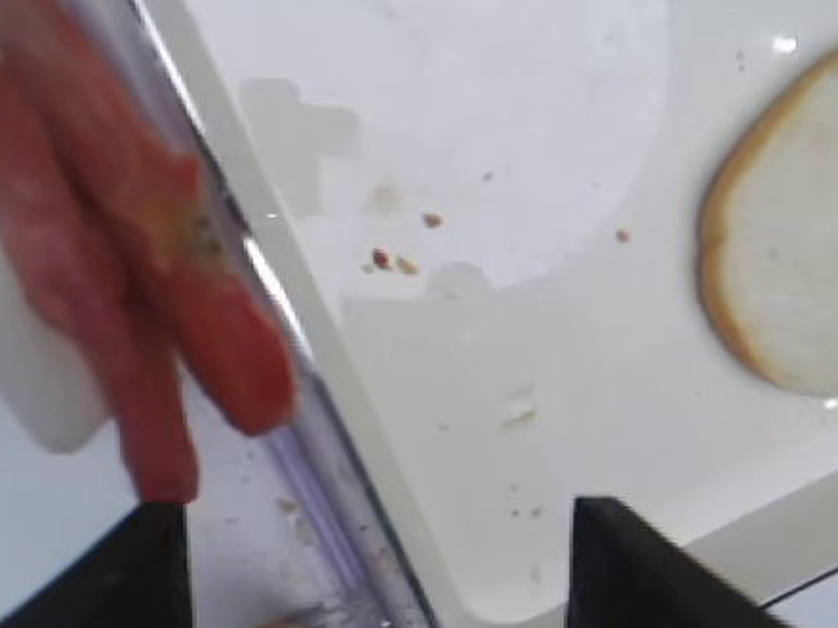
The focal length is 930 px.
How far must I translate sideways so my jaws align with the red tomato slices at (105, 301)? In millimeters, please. left by 48 millimeters
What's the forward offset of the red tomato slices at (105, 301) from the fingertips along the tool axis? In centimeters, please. around 5.3 centimeters
